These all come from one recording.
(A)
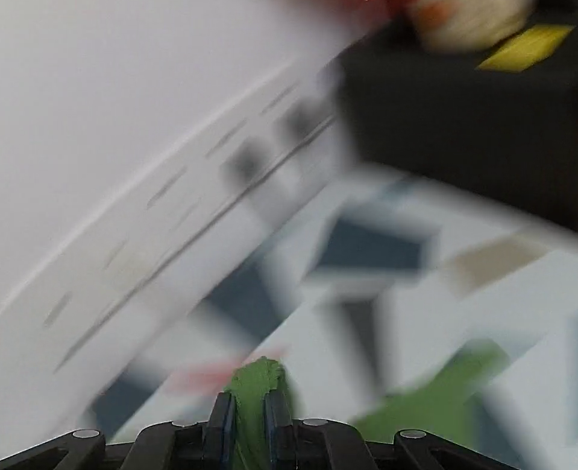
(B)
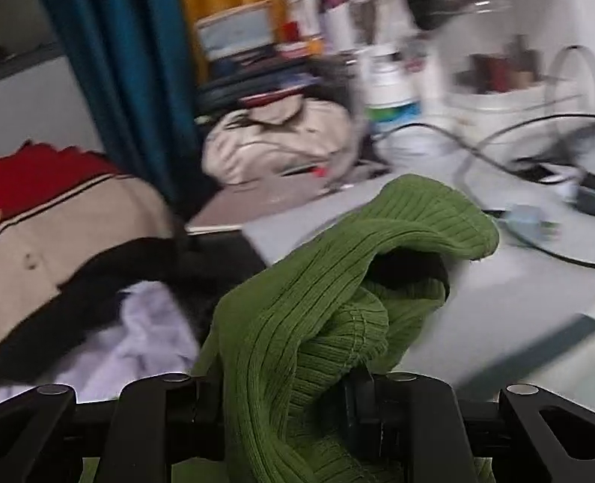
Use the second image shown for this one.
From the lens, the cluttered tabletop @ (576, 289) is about 45 cm away.
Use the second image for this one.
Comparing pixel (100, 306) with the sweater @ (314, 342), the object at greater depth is pixel (100, 306).
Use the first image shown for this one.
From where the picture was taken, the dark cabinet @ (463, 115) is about 40 cm away.
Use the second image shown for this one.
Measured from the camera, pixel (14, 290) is 84 cm away.
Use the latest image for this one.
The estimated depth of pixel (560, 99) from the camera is 68 cm.
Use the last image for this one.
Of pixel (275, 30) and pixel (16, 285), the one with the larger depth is pixel (275, 30).
